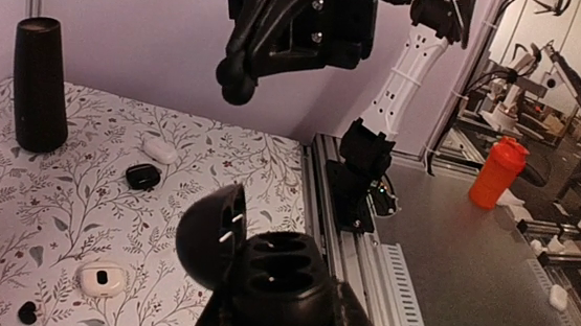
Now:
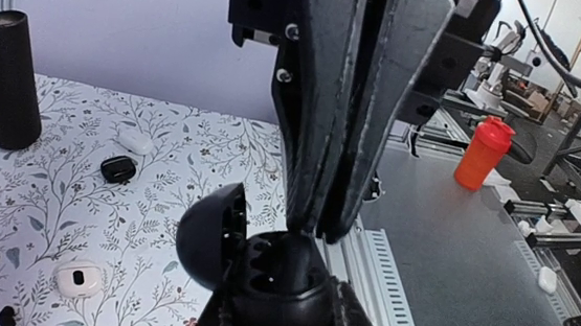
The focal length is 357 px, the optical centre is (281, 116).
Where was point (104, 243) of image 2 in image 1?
[127, 247]
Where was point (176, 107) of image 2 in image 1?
[199, 119]
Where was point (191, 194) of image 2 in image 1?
hidden
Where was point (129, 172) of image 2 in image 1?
[153, 180]
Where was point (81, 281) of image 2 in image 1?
[104, 281]
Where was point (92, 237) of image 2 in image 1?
[116, 240]
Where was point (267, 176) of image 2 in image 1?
[287, 189]
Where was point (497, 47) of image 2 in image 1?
[513, 69]
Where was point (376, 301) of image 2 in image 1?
[390, 312]
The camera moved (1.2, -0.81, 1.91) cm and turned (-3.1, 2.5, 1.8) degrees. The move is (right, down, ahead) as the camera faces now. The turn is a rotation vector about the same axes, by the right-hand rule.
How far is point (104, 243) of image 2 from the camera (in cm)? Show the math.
Same point in image 1: (127, 247)
Lens distortion: too large to triangulate
Depth ≈ 39.8 cm
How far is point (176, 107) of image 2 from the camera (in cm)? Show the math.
Same point in image 1: (199, 119)
Lens distortion: small
Without the rotation = (199, 119) rotated by (3.1, -2.5, -1.8) degrees = (182, 102)
Disparity in x = 182 - 176 = 6 px, too small to triangulate
Depth ≈ 72.4 cm
